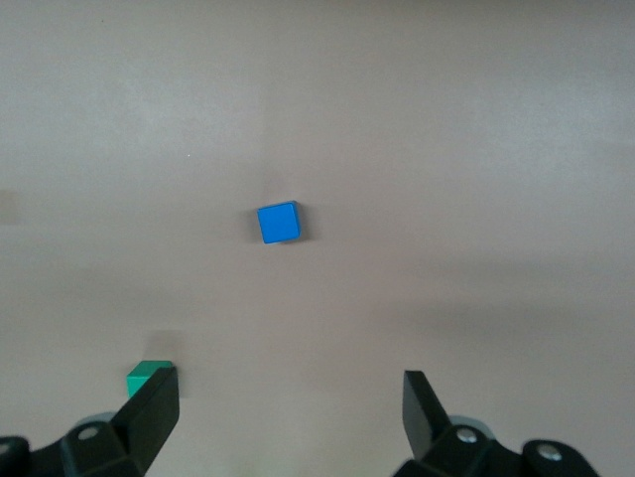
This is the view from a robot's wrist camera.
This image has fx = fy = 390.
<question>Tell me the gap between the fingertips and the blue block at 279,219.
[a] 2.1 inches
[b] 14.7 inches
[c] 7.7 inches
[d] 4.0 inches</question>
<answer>b</answer>
